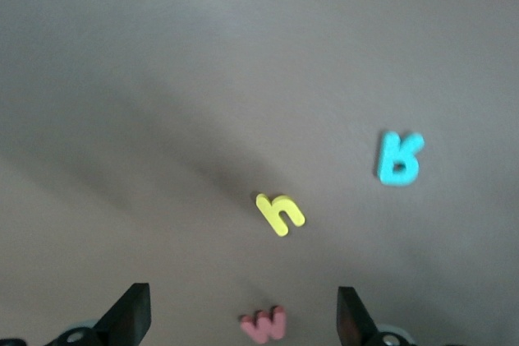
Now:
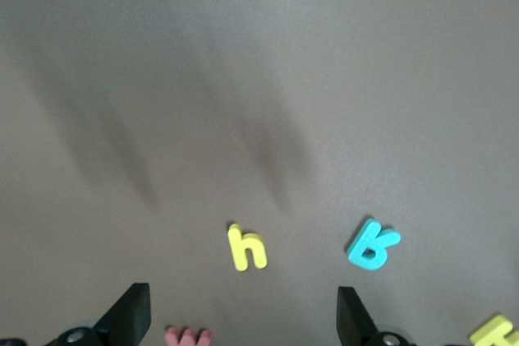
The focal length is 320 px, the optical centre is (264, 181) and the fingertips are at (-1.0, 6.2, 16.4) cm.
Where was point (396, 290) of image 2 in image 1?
[442, 194]
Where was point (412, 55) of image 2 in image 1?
out of view
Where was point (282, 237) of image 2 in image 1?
[309, 187]
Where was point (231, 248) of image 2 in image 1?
[265, 217]
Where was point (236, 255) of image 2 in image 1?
[272, 222]
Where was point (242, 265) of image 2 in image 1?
[283, 230]
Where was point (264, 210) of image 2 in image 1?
[281, 169]
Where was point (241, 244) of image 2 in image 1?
[273, 210]
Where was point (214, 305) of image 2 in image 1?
[273, 280]
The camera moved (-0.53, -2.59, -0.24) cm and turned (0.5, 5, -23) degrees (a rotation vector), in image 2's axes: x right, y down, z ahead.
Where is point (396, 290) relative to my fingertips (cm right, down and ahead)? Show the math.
In image 1: (442, 194)
Lens distortion: small
Corrected for the turn = (442, 194) rotated by (-0.5, -5, 23) degrees = (389, 257)
Disparity in y = 257 - 290 = -33 px
Pixels from centre = 257 - 181 = 76 px
Depth = (focal length * move down - pixels from centre * move ahead) / disparity = (320 * (-2.59) - 76 * (-0.24)) / (-33) = (-828.8 - (-18.24)) / (-33) = -810.56 / (-33) = 24.6 cm
Right of the camera = (x - centre x) * depth / focal length = (396 - 264) * 24.6 / 320 = 10.1 cm
Down from the camera = (y - centre y) * depth / focal length = (290 - 181) * 24.6 / 320 = 8.4 cm
Offset = (right, down, depth) - fingertips = (10.1, 8.4, 24.6) - (-1.0, 6.2, 16.4) = (11.1, 2.2, 8.2) cm
Between the fingers? no
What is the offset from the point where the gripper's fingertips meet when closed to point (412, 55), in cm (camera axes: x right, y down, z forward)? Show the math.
In image 1: out of view, so can't triangulate
Depth ~ 19.9 cm
Right of the camera = (x - centre x) * depth / focal length = (412 - 264) * 19.9 / 320 = 9.2 cm
Down from the camera = (y - centre y) * depth / focal length = (55 - 181) * 19.9 / 320 = -7.8 cm
Offset = (right, down, depth) - fingertips = (9.2, -7.8, 19.9) - (-1.0, 6.2, 16.4) = (10.2, -14.0, 3.5) cm
Between the fingers? no
